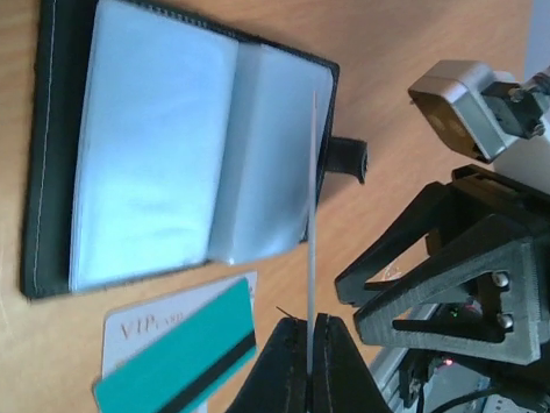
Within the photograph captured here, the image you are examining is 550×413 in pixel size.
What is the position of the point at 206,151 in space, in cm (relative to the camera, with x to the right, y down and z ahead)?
(-2.7, -2.2, 18.5)

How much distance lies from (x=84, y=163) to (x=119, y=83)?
2.9 centimetres

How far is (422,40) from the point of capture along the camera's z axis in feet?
1.061

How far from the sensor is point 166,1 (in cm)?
16.5

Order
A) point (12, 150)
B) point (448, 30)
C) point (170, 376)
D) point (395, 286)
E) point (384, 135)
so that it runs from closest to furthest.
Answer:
point (12, 150), point (395, 286), point (170, 376), point (384, 135), point (448, 30)

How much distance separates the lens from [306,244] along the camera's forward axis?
10.81 inches

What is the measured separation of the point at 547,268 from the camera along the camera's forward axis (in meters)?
0.179

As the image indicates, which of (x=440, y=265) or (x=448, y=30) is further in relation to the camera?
(x=448, y=30)

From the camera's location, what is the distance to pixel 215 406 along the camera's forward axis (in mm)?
249

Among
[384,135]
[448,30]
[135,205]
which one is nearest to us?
[135,205]

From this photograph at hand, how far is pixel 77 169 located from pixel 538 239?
0.171 meters

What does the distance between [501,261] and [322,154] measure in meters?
0.111

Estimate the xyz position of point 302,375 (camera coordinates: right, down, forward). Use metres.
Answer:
(0.004, 0.026, 0.072)

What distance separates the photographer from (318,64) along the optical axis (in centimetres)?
22.5

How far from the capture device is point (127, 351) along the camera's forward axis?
0.194 meters

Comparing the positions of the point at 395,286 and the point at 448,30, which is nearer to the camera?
the point at 395,286

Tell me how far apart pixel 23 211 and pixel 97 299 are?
46 millimetres

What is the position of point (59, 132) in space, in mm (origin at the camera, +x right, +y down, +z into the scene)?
(-68, -24, 148)

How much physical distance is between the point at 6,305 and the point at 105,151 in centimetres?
5.8

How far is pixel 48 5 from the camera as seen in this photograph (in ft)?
0.444

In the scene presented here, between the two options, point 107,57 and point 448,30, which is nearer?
point 107,57

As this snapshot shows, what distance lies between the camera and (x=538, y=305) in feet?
0.602

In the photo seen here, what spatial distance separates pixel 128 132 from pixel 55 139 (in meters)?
0.023
